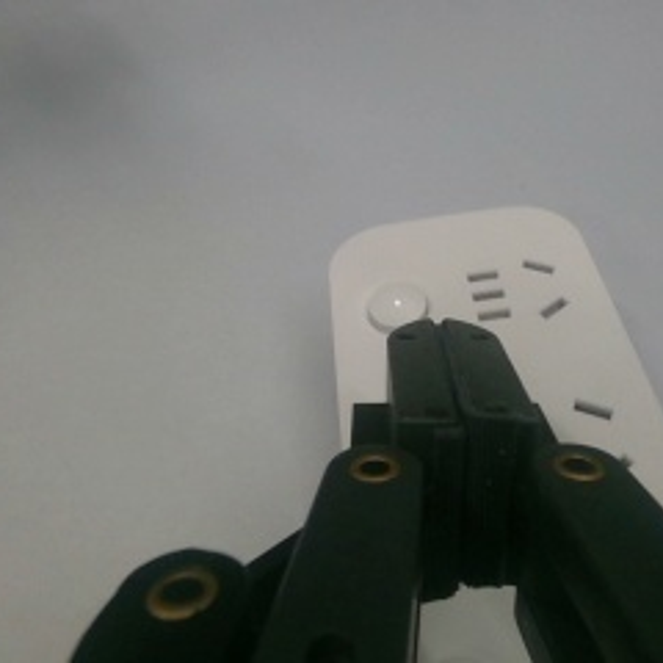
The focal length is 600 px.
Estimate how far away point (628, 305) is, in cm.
18.3
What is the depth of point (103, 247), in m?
0.221
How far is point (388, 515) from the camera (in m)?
0.063
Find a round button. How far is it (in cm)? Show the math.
Position in the image: (399, 305)
Edge pixels: (367, 315), (423, 293)
Apparent size = sqrt((423 - 367)^2 + (315 - 293)^2) = 60 px
Physical size ≈ 1.5 cm
Depth = focal length * physical size / apparent size = 600 * 1.5 / 60 = 15.0 cm
